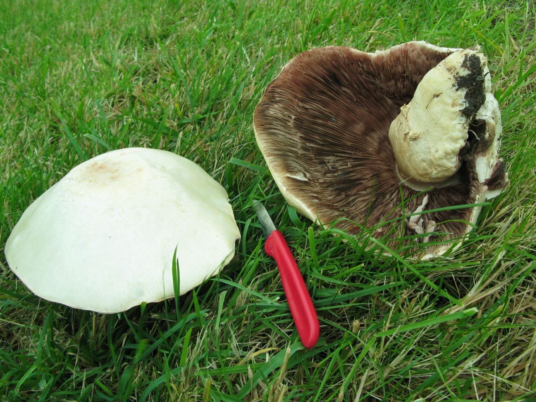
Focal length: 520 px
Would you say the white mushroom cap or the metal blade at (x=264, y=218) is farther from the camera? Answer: The metal blade.
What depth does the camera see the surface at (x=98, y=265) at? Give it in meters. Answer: 0.429 meters.
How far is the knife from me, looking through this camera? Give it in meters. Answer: 0.449 meters.
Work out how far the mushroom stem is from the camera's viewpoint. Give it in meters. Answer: 0.452 meters.
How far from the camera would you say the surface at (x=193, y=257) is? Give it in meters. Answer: 0.446 meters.
